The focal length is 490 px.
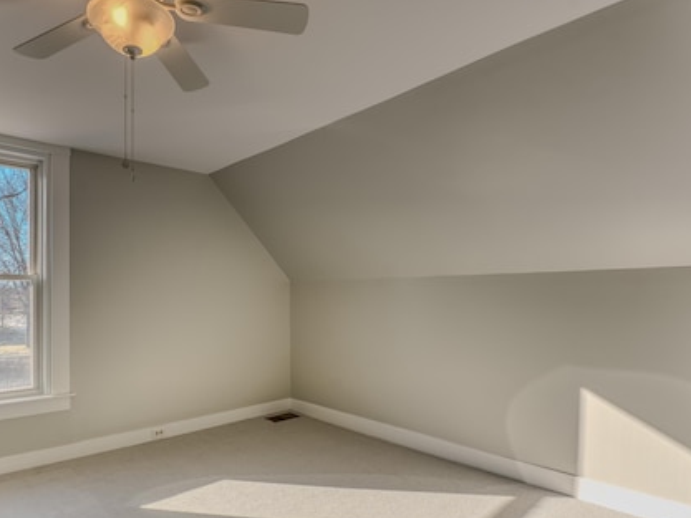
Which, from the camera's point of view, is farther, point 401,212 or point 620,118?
point 401,212

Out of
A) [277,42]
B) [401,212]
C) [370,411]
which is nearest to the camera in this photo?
[277,42]

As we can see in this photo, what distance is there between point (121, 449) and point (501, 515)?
2.61 meters

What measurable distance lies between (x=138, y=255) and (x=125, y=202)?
16.5 inches

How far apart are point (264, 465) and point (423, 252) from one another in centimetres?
188

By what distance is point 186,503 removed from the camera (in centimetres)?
263

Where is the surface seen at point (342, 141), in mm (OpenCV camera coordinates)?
(-37, -734, 3127)

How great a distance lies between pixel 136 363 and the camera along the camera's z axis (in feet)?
11.9

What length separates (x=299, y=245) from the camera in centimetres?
432

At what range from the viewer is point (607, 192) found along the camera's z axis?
2.62 m

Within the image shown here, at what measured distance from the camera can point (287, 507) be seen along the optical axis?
2672 millimetres

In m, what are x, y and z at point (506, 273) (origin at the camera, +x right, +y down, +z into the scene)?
(1.05, 0.11, 3.40)

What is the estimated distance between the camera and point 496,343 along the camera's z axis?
3.43m

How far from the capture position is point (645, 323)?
2.87m

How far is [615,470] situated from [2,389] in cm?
383

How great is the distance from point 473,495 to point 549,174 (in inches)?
74.1

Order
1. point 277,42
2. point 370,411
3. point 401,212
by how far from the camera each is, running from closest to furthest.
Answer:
point 277,42 < point 401,212 < point 370,411

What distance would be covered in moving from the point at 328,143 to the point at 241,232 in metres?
1.58

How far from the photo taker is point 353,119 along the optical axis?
2.93 m

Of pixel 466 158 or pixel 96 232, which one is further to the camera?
pixel 96 232

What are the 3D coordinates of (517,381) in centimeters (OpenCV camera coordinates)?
(111, 81, 331)

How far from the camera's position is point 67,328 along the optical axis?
322 centimetres

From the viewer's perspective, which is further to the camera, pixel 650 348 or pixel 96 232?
pixel 96 232
